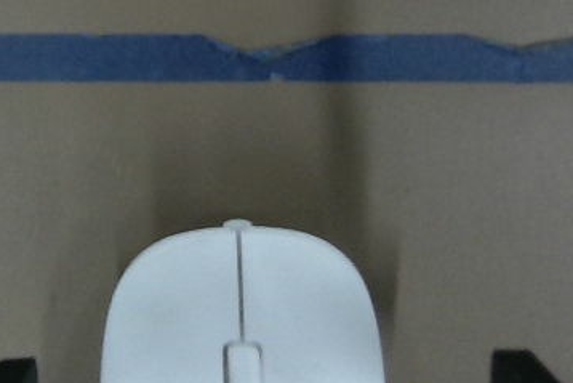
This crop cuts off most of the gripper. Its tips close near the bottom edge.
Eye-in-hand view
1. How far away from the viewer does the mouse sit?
5.7 inches
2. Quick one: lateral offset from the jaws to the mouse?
0.2 inches to the left
